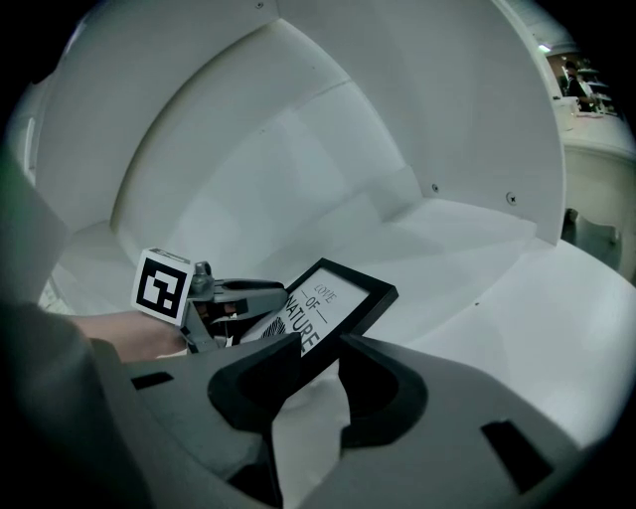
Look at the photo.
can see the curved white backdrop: yes
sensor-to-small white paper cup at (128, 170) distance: no small white paper cup visible
